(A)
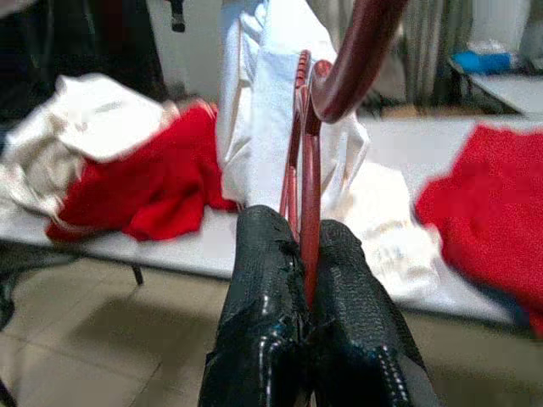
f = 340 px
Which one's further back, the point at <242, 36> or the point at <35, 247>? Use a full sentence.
As for the point at <242, 36> and the point at <35, 247>, the farther away is the point at <35, 247>.

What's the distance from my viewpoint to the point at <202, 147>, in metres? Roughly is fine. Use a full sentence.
Seen from the camera, the point at <202, 147> lies at a depth of 0.56 metres.

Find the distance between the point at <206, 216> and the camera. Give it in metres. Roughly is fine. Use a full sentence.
Along the camera's viewing axis, the point at <206, 216> is 0.47 metres out.

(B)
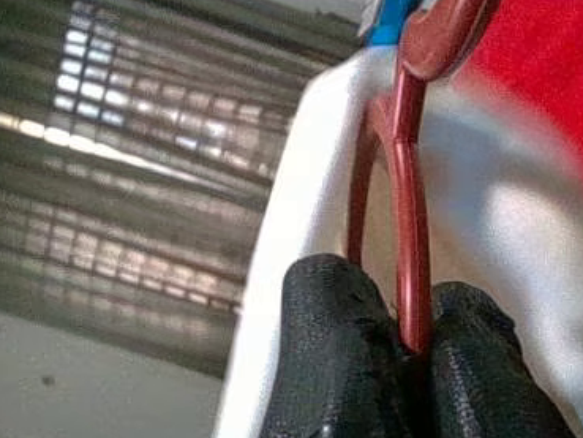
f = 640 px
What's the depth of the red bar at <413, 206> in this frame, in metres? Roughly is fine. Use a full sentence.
The picture puts the red bar at <413, 206> at a depth of 0.09 metres.

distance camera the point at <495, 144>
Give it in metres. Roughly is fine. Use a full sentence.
The distance between the camera and the point at <495, 144> comes out to 0.13 metres.

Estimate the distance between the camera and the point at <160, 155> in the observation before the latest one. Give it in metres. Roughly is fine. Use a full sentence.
The depth of the point at <160, 155> in the observation before the latest one is 0.50 metres.

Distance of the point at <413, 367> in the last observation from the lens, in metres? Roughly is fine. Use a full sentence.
As far as I can tell, the point at <413, 367> in the last observation is 0.07 metres from the camera.

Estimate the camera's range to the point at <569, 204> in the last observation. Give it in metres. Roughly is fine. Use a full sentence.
Measured from the camera, the point at <569, 204> in the last observation is 0.13 metres away.

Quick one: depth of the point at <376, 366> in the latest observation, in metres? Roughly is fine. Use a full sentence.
The distance between the camera and the point at <376, 366> in the latest observation comes out to 0.07 metres.

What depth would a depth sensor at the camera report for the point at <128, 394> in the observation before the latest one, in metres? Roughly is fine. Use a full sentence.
Looking through the camera, the point at <128, 394> in the observation before the latest one is about 1.00 metres away.

